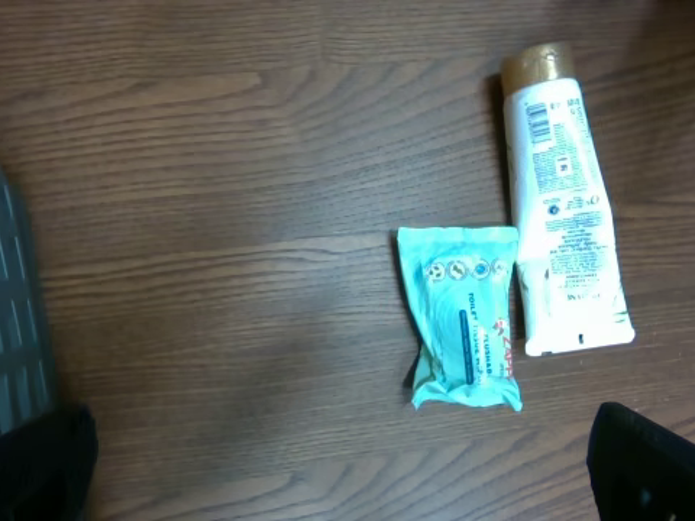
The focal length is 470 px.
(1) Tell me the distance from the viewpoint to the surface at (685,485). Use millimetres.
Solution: It's 65 mm away.
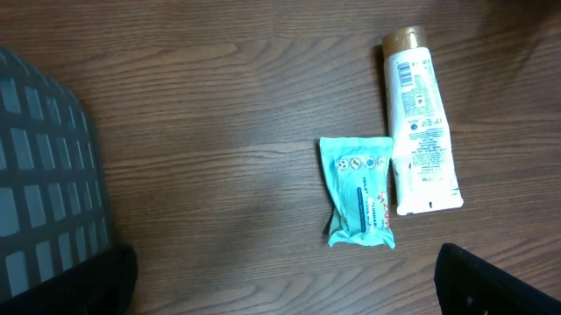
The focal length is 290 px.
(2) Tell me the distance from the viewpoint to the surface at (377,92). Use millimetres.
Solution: It's 353 mm away.
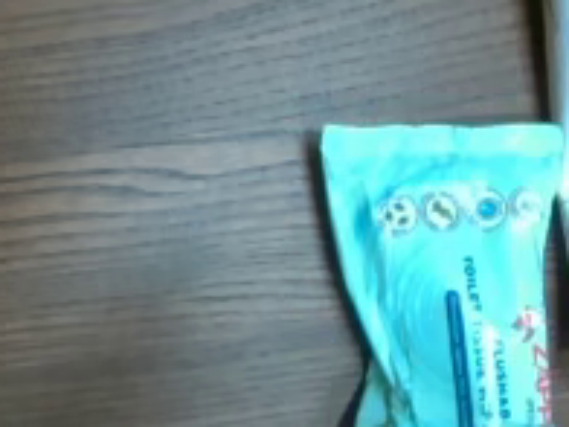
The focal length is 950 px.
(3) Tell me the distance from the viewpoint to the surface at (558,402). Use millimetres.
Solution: It's 364 mm away.
